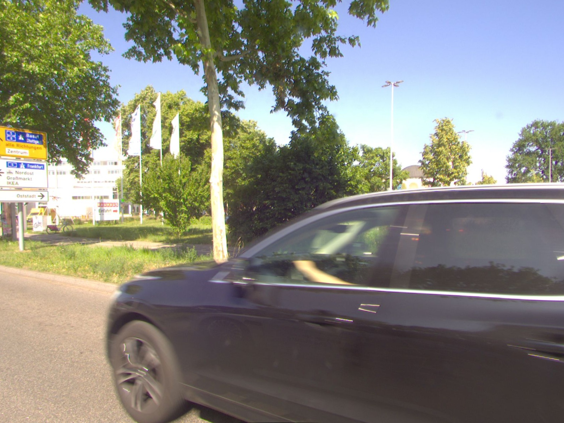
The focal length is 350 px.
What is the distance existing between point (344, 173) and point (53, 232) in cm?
2290

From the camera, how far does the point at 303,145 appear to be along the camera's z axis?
15.3 meters

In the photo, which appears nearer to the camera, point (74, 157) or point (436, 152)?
point (74, 157)

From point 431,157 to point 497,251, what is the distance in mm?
19051

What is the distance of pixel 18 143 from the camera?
1421 cm

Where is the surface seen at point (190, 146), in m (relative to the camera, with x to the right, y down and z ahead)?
(-13.52, -9.30, 51.48)

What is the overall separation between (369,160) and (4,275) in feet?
104

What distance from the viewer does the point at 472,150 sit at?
63.3ft

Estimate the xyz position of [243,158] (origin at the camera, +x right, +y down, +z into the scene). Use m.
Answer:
(-2.94, -3.88, 26.49)

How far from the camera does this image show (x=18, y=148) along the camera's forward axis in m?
14.2

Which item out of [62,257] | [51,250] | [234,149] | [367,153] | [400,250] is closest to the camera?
[400,250]

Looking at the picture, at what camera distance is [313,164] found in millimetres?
14125

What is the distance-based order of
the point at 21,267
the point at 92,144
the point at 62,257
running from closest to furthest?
the point at 21,267, the point at 62,257, the point at 92,144

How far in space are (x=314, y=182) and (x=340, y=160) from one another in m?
1.58

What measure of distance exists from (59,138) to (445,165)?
20.7 metres

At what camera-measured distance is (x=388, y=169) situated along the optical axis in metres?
34.3

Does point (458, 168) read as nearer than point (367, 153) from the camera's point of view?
Yes

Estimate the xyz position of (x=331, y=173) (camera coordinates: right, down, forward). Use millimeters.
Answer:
(2214, -1617, 15357)

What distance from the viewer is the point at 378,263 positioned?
3.33 metres

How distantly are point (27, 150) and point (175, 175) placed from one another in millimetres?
7391

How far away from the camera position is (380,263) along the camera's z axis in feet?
10.9

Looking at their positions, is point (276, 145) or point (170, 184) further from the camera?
point (170, 184)

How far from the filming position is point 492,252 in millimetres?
1592
